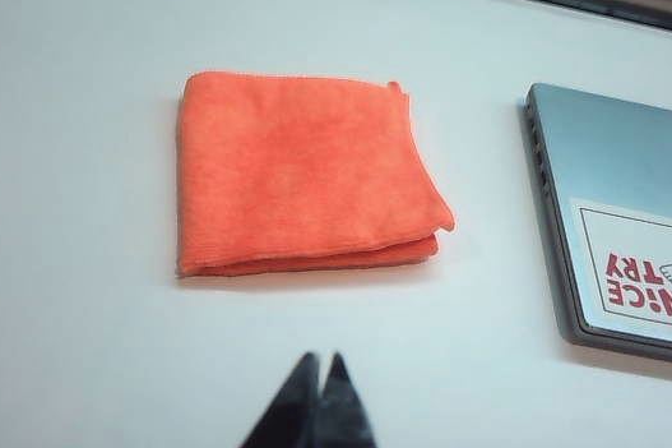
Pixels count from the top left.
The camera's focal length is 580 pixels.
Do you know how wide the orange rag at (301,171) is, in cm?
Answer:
15.0 centimeters
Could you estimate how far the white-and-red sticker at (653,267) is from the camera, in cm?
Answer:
35.2 centimeters
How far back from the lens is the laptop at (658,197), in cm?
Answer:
40.1 centimeters
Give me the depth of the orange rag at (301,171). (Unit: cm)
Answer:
34.8 centimeters
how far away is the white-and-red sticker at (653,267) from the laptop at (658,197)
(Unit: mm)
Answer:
68 millimeters
